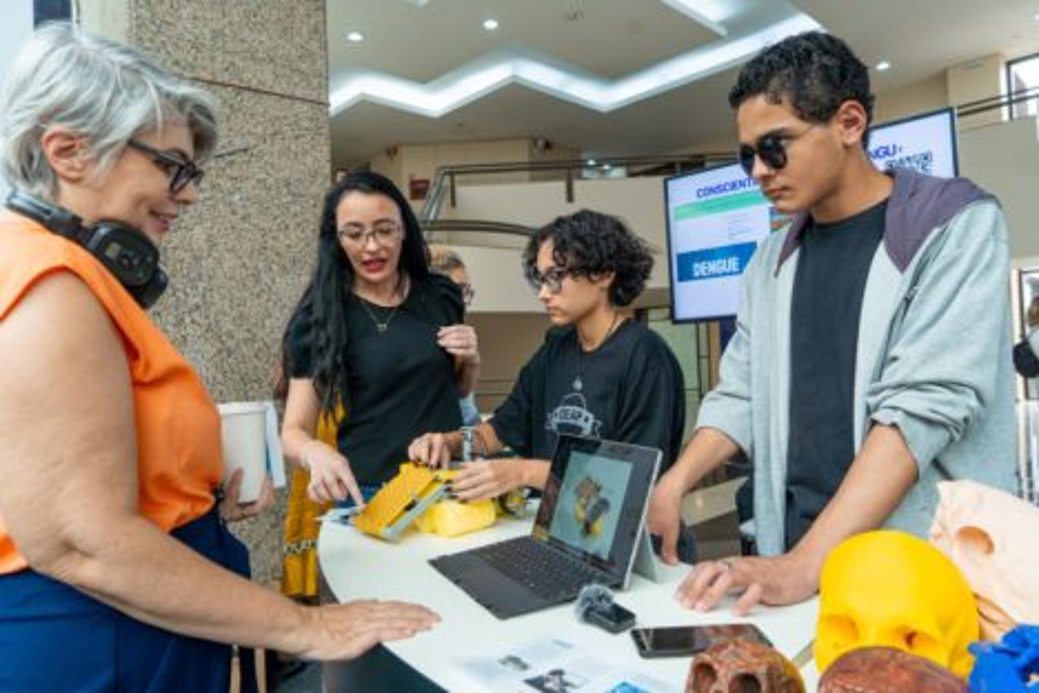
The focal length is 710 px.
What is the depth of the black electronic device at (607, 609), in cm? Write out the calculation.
Edge pixels: (576, 597), (636, 622)
True span ≈ 9.2 cm
Span in the image = √((636 - 576)² + (622 - 597)²) = 65 px
Distance from the camera = focal length × true span / span in the image = 710 × 9.2 / 65 = 100.5 cm
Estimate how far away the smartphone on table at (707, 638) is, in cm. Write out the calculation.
Edge pixels: (634, 643), (766, 636)
True span ≈ 17.2 cm
Span in the image = √((766 - 634)² + (643 - 636)²) = 132 px
Distance from the camera = focal length × true span / span in the image = 710 × 17.2 / 132 = 92.5 cm
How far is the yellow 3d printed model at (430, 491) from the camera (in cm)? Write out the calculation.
Edge pixels: (352, 520), (497, 508)
True span ≈ 31.3 cm
Span in the image = √((497 - 352)² + (520 - 508)²) = 145 px
Distance from the camera = focal length × true span / span in the image = 710 × 31.3 / 145 = 153.3 cm
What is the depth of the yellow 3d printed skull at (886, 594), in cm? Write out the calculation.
Edge pixels: (816, 616), (978, 615)
True span ≈ 15.2 cm
Span in the image = √((978 - 816)² + (616 - 615)²) = 162 px
Distance from the camera = focal length × true span / span in the image = 710 × 15.2 / 162 = 66.6 cm
